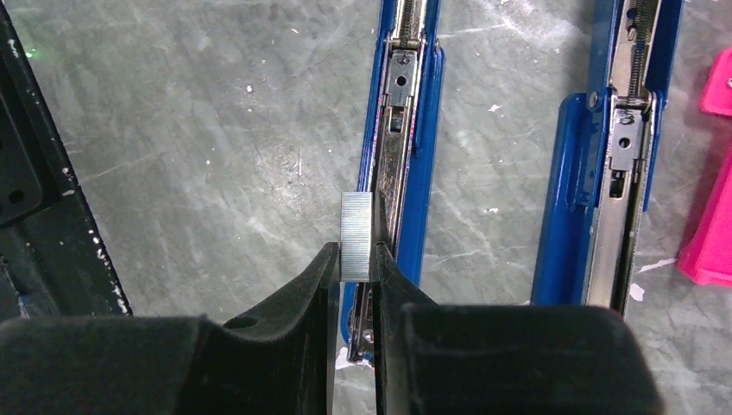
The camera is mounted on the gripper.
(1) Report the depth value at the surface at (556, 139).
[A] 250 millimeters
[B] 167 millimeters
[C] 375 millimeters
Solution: [B] 167 millimeters
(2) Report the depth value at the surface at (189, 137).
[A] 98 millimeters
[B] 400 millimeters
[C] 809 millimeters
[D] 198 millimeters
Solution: [D] 198 millimeters
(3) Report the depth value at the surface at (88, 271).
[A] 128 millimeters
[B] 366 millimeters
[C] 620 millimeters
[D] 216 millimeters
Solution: [D] 216 millimeters
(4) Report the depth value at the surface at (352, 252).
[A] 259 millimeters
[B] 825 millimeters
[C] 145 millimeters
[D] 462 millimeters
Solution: [C] 145 millimeters
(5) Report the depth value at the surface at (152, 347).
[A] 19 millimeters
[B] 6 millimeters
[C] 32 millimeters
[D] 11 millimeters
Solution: [C] 32 millimeters
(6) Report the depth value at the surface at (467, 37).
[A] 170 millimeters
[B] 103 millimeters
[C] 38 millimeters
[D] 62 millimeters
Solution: [A] 170 millimeters
